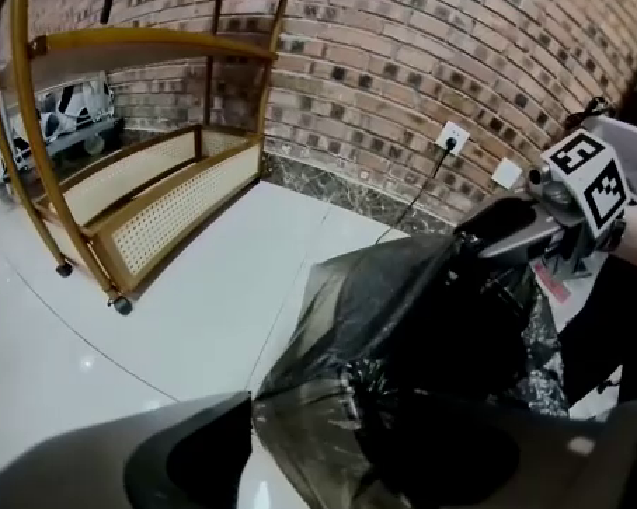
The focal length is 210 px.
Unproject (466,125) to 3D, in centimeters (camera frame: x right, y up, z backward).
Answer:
(47.2, 44.0, -57.4)

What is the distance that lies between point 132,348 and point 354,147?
2.768ft

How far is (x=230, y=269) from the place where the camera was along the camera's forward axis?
0.495 m

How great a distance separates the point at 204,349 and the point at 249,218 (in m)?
0.432

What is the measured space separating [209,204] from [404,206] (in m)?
0.676

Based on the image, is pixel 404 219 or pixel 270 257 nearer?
pixel 270 257

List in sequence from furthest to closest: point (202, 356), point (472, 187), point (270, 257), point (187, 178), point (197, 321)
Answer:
point (472, 187), point (270, 257), point (187, 178), point (197, 321), point (202, 356)

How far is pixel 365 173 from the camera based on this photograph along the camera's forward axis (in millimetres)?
774

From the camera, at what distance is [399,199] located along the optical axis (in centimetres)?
78.9

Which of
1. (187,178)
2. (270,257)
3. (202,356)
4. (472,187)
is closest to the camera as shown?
(202,356)

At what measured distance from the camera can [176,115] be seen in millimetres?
773

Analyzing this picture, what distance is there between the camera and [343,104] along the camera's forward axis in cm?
65.0

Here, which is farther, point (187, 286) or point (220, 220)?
point (220, 220)

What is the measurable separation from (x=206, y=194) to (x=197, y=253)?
0.156 metres

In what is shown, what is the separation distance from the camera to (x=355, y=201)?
0.836 meters

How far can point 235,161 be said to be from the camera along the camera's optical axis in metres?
0.602

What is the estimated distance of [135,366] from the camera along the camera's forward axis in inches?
10.91

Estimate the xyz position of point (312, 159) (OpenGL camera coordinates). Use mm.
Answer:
(-24, 363, -789)

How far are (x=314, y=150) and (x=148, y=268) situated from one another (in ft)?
2.166

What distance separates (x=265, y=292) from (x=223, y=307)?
0.100m

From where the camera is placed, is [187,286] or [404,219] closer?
[187,286]

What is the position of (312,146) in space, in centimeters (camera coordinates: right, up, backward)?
(-2.4, 40.1, -76.3)

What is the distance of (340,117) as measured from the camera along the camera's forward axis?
678mm
